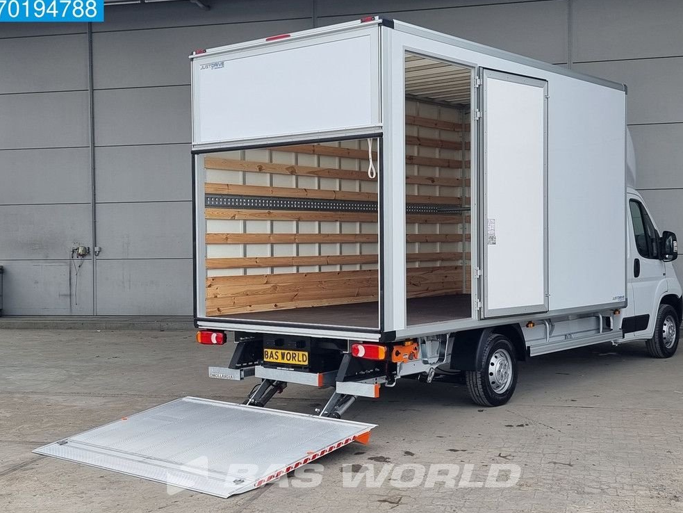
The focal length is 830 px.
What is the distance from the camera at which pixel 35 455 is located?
240 inches

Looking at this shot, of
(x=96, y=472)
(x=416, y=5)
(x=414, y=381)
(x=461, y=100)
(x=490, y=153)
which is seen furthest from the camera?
(x=416, y=5)

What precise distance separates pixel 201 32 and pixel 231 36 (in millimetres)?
598

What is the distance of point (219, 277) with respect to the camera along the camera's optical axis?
772 centimetres

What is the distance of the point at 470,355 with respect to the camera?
700cm

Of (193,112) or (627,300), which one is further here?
(627,300)

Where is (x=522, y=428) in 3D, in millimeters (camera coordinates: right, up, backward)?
(1453, -1383, -6658)

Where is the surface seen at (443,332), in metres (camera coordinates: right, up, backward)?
(0.81, -0.60, -6.57)

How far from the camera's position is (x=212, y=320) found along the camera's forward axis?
7.27 m

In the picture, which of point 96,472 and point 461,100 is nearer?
point 96,472

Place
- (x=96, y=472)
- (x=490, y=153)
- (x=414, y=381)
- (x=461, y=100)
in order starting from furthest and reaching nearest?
(x=461, y=100) → (x=414, y=381) → (x=490, y=153) → (x=96, y=472)

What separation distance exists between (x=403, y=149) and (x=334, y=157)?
120 inches

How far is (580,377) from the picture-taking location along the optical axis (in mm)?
9092

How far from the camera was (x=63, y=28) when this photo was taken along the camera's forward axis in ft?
51.3

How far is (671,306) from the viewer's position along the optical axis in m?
10.3

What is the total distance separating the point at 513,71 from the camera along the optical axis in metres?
7.24

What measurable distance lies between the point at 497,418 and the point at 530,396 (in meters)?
1.11

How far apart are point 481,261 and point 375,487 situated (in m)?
2.46

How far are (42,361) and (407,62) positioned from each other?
254 inches

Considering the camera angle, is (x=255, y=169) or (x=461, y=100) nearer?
(x=255, y=169)

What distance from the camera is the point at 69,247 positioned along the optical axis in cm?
1570

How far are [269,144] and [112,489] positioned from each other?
2946 mm

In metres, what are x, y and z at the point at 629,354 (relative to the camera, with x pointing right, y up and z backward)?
(3.71, -1.27, -10.64)
